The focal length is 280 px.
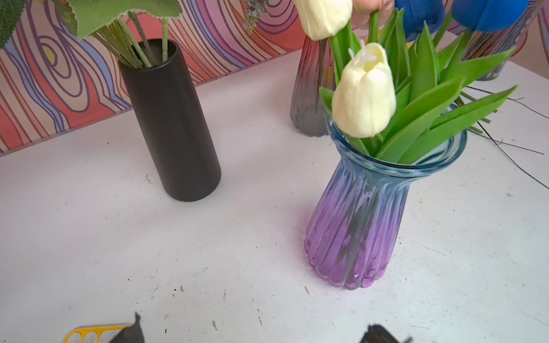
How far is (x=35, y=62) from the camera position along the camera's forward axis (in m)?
0.489

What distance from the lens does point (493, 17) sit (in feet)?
0.536

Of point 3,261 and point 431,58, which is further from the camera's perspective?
point 3,261

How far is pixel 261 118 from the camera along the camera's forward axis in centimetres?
57.0

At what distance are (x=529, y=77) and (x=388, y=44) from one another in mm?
590

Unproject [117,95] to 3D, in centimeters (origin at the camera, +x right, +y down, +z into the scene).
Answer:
(-34.5, -15.6, 59.6)

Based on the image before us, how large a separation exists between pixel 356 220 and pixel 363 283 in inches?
4.24

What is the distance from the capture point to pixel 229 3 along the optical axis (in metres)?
0.616

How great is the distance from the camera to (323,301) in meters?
0.351

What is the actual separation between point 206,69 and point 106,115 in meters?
0.248

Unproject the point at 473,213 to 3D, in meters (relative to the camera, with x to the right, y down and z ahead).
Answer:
(0.283, 0.059, 0.431)

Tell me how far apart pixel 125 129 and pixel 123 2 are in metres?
0.475

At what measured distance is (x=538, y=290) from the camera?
36.4 cm

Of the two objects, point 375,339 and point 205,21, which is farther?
point 205,21

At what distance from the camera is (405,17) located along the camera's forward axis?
0.772ft

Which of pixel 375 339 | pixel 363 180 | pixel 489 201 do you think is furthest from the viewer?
pixel 489 201

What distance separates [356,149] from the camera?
0.209m

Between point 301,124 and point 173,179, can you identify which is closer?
point 173,179

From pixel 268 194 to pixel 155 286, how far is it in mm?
207

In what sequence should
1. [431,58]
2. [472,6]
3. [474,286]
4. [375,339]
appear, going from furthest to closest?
[474,286] → [431,58] → [472,6] → [375,339]

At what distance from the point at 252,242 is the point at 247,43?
1.567 feet

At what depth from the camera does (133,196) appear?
44.9cm

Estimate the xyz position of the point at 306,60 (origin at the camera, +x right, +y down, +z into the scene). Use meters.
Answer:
(0.050, -0.169, 0.474)
